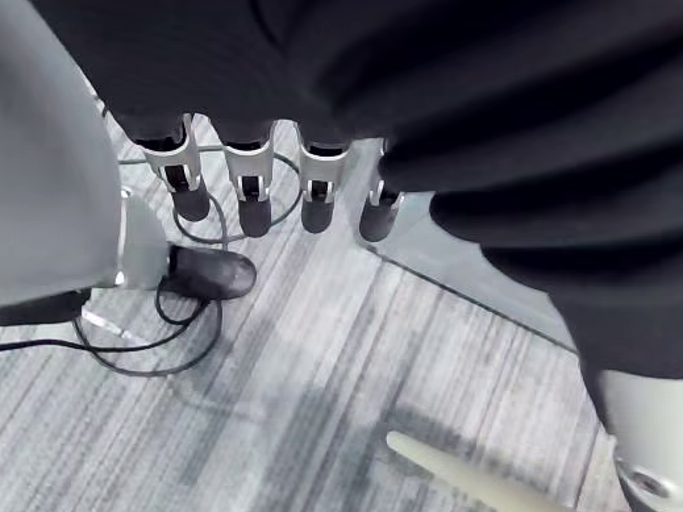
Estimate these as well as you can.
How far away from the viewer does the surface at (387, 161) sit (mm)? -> Around 84 mm.
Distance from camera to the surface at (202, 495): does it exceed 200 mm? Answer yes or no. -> Yes.
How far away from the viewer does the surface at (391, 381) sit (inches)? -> Around 22.2 in.
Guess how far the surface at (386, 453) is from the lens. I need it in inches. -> Around 21.3 in.
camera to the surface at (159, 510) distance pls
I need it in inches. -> Around 19.0 in.
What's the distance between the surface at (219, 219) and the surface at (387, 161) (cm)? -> Around 52.7 cm.
